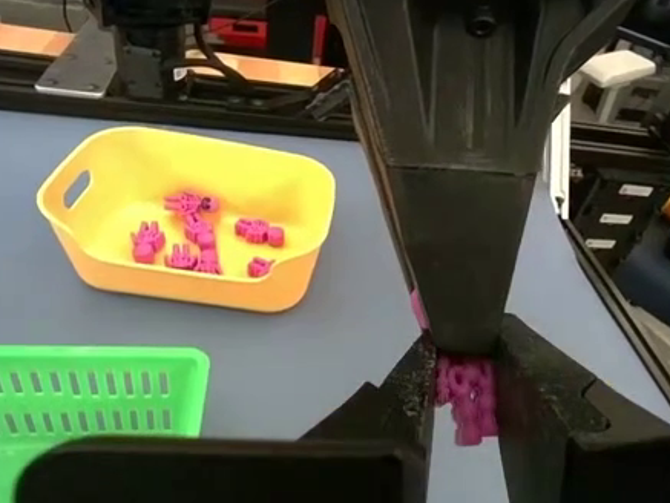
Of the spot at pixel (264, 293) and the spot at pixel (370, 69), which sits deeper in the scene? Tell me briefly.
That would be the spot at pixel (264, 293).
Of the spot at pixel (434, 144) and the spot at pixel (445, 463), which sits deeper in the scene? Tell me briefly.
That would be the spot at pixel (445, 463).
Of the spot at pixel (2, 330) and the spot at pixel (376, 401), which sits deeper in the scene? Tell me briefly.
That would be the spot at pixel (2, 330).
